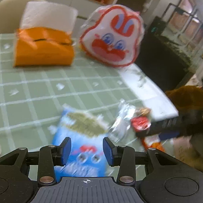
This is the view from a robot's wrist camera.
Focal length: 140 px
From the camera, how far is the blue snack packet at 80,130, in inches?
About 8.1 inches
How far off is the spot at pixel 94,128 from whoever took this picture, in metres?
About 0.224 metres
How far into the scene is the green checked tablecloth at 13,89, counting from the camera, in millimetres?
About 216 millimetres
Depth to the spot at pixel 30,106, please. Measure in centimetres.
About 21.1 centimetres
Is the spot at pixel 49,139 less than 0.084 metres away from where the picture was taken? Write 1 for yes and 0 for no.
0
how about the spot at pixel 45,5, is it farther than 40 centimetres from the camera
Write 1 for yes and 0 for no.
0
